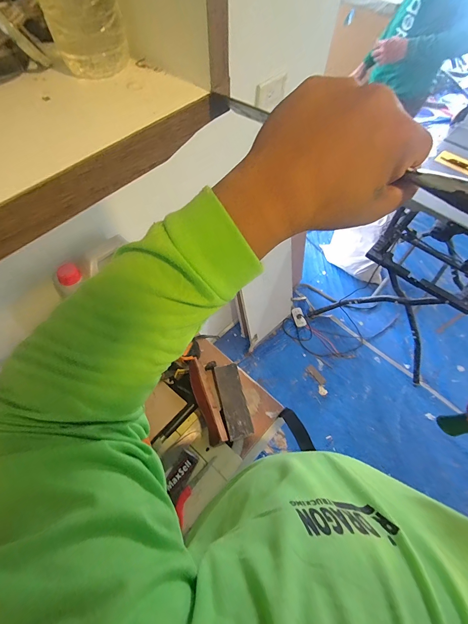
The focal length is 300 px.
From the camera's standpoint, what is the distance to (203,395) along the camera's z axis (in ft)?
2.243

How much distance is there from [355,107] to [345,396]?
1.637 m

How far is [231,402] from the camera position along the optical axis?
725 mm

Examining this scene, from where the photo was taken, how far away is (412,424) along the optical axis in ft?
4.942

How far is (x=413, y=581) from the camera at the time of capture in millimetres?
174

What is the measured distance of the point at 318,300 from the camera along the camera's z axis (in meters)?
1.936

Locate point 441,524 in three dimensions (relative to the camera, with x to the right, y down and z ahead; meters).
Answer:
(0.174, 0.178, 0.255)

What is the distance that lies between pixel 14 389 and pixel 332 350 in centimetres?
170.7

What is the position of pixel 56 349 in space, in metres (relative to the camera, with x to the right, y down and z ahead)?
(-0.111, 0.024, 0.191)

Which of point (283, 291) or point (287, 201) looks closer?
point (287, 201)

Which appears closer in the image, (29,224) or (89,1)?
(29,224)

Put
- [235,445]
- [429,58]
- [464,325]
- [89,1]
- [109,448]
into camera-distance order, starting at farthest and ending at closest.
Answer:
[464,325], [429,58], [235,445], [89,1], [109,448]

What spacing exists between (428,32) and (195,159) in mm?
1311

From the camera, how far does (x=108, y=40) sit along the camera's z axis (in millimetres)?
240

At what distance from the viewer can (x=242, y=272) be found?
0.198 meters

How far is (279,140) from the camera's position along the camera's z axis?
0.181 m

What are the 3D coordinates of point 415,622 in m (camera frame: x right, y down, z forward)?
(0.089, 0.153, 0.149)

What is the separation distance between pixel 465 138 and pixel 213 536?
5.862ft

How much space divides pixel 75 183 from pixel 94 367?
12.3 centimetres

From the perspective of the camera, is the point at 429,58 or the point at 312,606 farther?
the point at 429,58

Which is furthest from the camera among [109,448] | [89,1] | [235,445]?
[235,445]

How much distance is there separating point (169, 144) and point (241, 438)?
614 millimetres

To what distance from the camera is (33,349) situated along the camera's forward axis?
0.630ft
